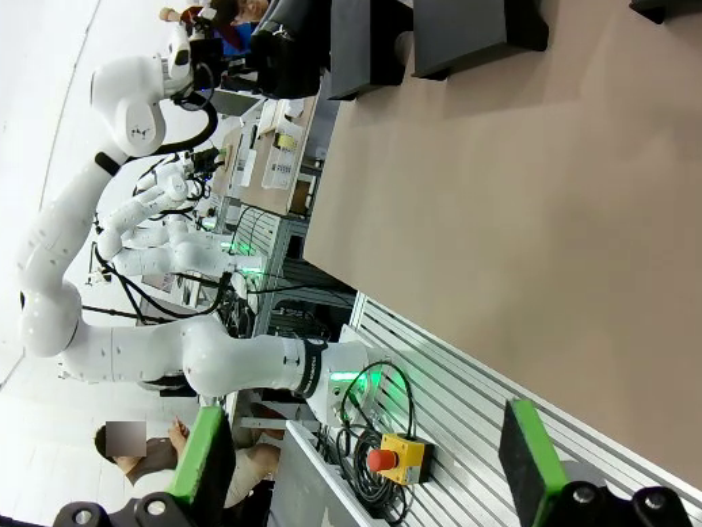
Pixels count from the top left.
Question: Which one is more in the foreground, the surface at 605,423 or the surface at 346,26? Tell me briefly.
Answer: The surface at 605,423 is in front.

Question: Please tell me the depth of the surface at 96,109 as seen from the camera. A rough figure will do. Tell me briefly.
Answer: Close to 72 centimetres.

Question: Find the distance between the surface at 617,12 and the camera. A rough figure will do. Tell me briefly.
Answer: I'd say 42 centimetres.

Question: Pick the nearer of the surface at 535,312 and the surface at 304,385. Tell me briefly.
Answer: The surface at 535,312 is the nearer one.

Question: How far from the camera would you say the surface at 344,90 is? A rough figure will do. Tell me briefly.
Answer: Looks like 94 centimetres.

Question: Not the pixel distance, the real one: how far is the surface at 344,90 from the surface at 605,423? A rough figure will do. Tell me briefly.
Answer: I get 79 centimetres.

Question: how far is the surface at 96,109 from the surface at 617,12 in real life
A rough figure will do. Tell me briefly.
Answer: 77 centimetres

